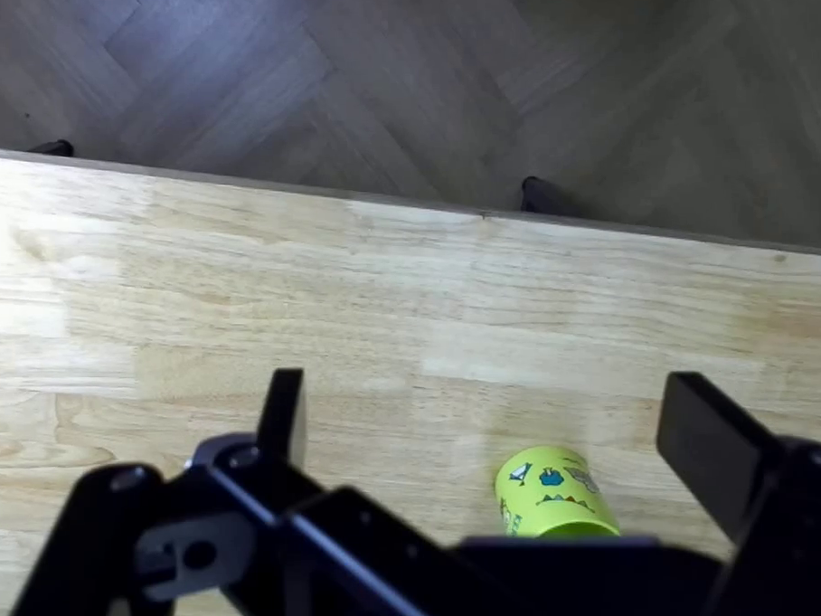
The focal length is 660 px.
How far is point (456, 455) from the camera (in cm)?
57.8
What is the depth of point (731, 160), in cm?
141.5
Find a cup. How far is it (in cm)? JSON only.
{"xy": [550, 498], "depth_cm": 51.2}
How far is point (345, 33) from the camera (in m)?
1.321
